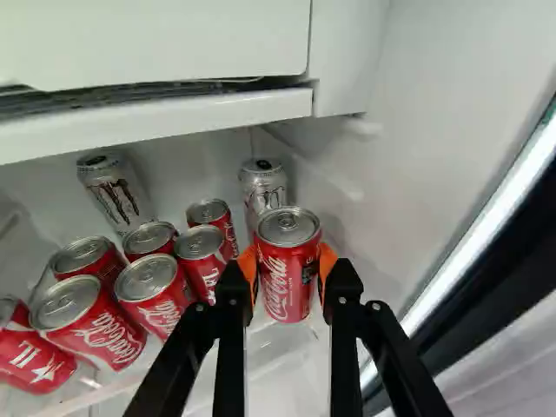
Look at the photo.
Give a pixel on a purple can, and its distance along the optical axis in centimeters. No purple can in this image
How far is it from the upright red soda can located at 285,289 over to the surface at 285,38 (centimeters)? ~15.7 centimeters
Depth of the silver can located at 262,185 from the viewer (centimeters)? ~25.8 centimeters
